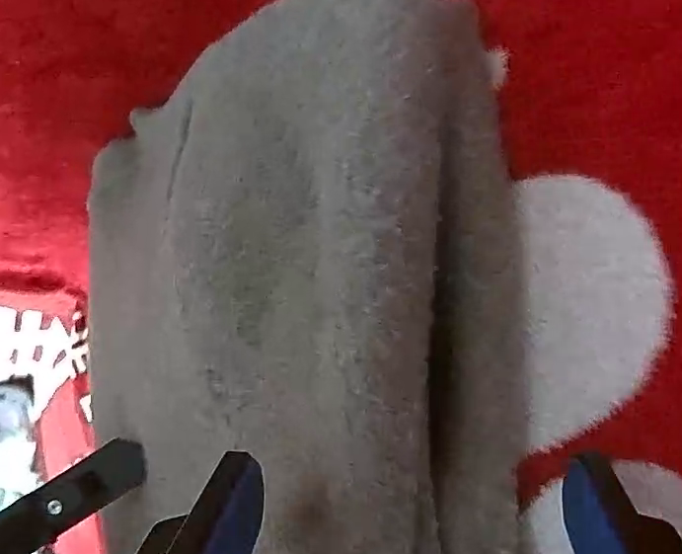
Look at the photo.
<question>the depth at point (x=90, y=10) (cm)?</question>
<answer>22.5</answer>
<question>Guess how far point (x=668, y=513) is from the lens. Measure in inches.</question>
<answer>4.1</answer>
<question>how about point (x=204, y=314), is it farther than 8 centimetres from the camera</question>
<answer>Yes</answer>
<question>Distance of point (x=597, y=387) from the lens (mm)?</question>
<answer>118</answer>
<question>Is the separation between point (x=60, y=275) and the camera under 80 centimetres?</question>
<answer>Yes</answer>
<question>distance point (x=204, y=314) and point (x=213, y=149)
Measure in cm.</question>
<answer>4.9</answer>
